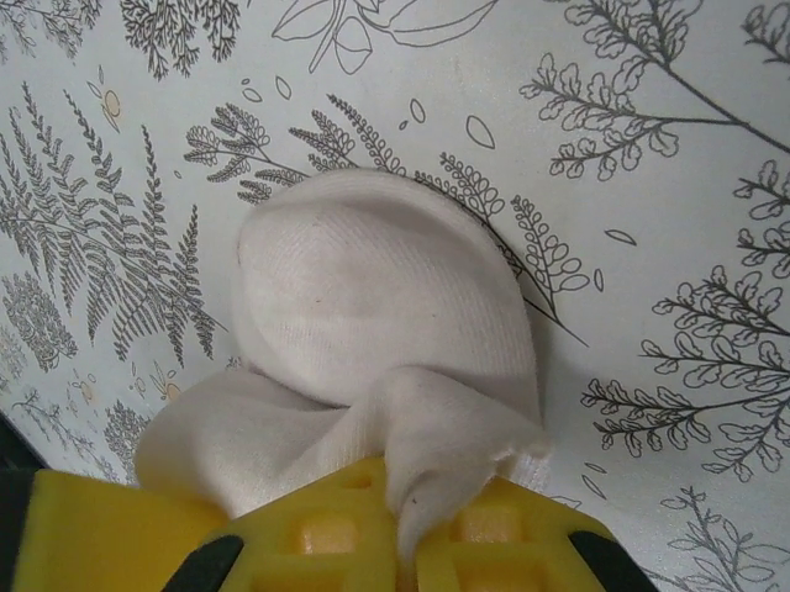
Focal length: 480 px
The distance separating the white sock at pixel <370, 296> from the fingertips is 3.6 centimetres.
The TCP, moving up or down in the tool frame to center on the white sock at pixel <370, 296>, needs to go 3.2 centimetres up.
